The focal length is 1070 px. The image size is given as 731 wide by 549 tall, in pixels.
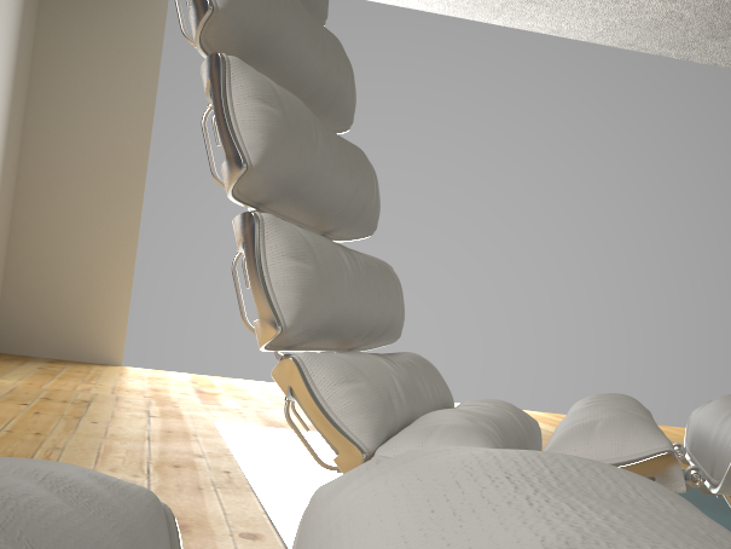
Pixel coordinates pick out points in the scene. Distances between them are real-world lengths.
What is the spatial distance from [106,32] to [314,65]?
5.46 m

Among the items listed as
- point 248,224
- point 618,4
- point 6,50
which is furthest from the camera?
point 618,4

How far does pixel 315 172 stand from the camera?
118cm

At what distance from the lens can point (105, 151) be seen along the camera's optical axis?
6435 mm

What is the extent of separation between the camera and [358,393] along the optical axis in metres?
1.01

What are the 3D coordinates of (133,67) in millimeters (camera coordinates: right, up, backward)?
(-1393, 1243, -6478)

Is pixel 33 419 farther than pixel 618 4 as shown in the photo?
No

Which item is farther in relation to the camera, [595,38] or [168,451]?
[595,38]

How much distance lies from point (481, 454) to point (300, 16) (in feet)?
3.45

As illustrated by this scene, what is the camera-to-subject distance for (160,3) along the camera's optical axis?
21.4 feet

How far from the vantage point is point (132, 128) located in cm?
647

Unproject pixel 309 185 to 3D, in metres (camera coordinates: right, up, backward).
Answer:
(-0.06, 0.10, -1.19)

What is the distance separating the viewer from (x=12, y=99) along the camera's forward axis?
5787 mm

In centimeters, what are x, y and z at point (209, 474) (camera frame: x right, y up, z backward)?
(-39, -51, -270)

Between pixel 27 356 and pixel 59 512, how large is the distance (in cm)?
632

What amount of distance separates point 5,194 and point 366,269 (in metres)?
5.09

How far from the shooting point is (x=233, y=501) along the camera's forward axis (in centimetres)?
237

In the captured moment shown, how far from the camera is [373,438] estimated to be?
997 mm

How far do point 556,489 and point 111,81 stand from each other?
6529mm

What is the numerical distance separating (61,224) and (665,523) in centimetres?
646

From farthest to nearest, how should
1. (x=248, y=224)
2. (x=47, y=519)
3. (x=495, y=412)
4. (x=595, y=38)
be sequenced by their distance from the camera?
(x=595, y=38)
(x=495, y=412)
(x=248, y=224)
(x=47, y=519)

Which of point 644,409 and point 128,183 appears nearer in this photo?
point 644,409

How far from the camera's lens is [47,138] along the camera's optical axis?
6368 mm
